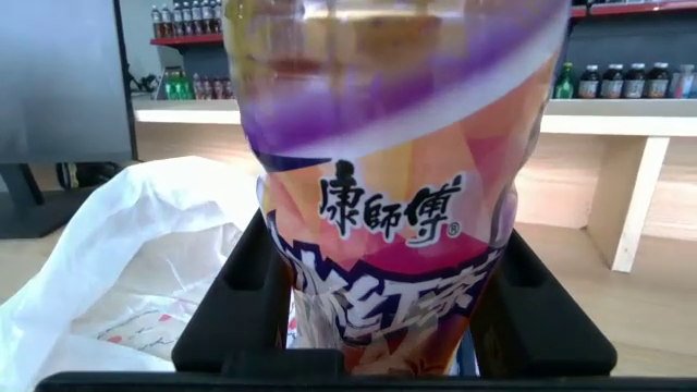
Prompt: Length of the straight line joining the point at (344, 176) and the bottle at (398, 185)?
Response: 1.0 centimeters

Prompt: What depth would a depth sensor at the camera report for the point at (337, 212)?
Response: Estimated at 7.0 centimeters.

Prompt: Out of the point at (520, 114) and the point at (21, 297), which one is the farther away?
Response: The point at (21, 297) is the farther one.

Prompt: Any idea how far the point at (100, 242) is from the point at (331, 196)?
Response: That's roughly 43.5 centimeters.

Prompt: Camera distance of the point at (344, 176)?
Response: 6.5 centimeters or so.

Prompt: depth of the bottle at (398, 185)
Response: That's 6.5 centimeters.

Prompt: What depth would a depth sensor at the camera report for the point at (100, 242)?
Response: It's 40.2 centimeters away.

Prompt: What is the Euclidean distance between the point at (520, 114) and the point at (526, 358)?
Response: It's about 4.6 centimeters.

